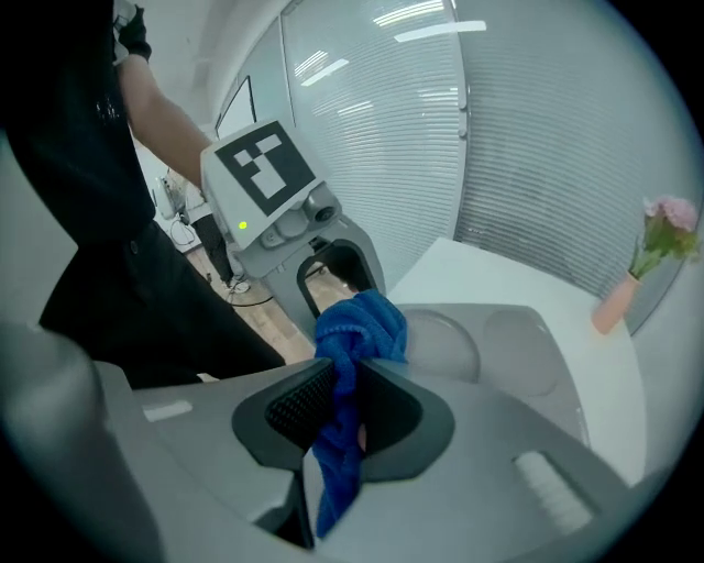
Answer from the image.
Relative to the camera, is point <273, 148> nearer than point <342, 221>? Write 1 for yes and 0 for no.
1

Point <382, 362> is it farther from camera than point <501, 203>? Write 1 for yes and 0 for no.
0

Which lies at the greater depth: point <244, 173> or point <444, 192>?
point <444, 192>

